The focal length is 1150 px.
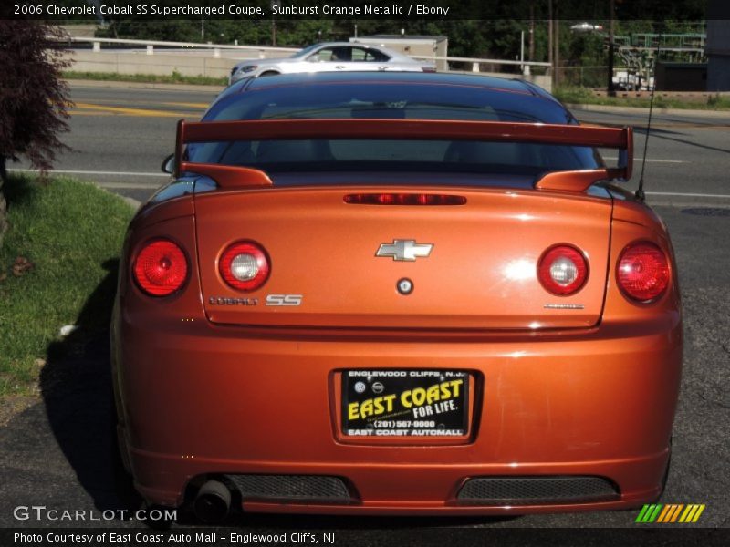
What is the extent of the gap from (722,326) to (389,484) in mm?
4039

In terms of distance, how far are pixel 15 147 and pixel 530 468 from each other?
4.90 meters

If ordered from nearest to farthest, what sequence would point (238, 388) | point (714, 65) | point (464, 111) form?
point (238, 388) → point (464, 111) → point (714, 65)

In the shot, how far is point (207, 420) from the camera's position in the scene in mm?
3373

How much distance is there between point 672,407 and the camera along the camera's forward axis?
139 inches

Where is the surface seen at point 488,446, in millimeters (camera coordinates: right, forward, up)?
(358, 3340, -501)

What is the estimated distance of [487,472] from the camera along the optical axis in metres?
3.36

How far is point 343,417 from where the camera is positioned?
11.0 feet

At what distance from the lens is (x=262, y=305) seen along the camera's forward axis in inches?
133

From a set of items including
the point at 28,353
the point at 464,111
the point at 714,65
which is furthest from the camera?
the point at 714,65

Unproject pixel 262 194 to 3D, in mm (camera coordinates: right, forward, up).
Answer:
(-308, 3455, 236)

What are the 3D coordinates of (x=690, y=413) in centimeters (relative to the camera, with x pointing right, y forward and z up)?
(150, 531, -65)

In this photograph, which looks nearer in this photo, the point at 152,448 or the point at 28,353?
the point at 152,448

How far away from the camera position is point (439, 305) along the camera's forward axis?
3.36 m

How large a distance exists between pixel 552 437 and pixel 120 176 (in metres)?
10.4

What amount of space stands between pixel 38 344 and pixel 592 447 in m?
3.65

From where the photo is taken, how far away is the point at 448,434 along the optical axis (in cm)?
336

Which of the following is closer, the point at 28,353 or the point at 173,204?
the point at 173,204

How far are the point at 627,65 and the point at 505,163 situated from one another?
56.0 metres

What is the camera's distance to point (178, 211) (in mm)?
3506

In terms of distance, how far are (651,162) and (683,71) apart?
4339cm

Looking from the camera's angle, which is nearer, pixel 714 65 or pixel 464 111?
pixel 464 111

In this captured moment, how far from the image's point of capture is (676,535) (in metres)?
4.00
